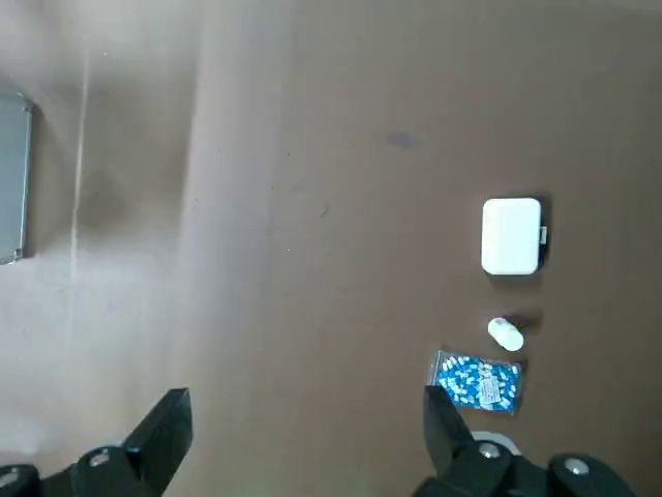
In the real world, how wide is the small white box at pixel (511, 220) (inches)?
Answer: It's about 3.0 in across.
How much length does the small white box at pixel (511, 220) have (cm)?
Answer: I'd put the small white box at pixel (511, 220) at 10.8 cm.
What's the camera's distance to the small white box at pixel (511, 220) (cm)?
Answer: The depth is 55.8 cm.
